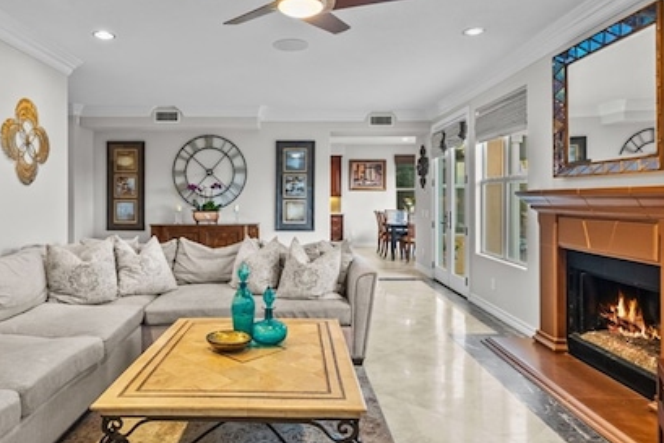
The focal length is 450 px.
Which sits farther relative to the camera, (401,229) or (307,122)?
(401,229)

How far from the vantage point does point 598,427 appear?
2.62 metres

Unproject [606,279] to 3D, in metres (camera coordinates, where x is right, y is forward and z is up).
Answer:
(1.86, 3.37, -0.39)

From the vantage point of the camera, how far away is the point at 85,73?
447 centimetres

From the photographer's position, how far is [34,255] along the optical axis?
3100mm

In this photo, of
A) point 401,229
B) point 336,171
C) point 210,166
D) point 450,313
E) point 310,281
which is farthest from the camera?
point 336,171

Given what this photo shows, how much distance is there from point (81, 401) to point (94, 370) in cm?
18

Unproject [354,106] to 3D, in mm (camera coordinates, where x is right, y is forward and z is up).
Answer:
(287, 6370, 1654)

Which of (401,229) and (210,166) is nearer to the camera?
(210,166)

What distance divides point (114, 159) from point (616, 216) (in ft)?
20.9

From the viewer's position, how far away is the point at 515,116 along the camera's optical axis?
4.38m

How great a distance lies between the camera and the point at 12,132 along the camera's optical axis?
3.19 metres

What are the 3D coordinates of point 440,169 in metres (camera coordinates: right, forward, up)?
(1.51, 6.63, 0.77)

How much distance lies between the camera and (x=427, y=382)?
10.4ft

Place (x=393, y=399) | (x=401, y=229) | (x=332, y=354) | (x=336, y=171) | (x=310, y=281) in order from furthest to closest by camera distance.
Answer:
1. (x=336, y=171)
2. (x=401, y=229)
3. (x=310, y=281)
4. (x=393, y=399)
5. (x=332, y=354)

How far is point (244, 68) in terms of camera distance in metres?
4.41

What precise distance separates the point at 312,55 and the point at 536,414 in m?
3.19

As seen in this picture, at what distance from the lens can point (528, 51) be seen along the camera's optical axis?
397 centimetres

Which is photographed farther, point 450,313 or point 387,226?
point 387,226

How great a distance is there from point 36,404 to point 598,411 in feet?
9.43

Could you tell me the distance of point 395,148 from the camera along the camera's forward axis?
11140 mm

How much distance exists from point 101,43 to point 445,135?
4.39 meters

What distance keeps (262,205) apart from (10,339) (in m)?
4.68
